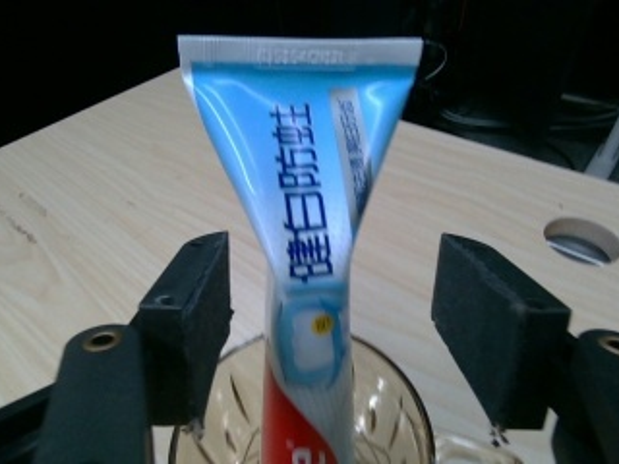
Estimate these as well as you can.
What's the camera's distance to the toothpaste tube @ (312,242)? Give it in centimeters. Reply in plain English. Maybe 10.2 centimetres.
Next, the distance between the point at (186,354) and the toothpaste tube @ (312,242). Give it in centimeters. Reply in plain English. Somewhere around 4.3 centimetres.
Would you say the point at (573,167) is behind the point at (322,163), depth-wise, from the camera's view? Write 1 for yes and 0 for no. 1
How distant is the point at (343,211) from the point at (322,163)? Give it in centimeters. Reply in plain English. Just about 1.3 centimetres.
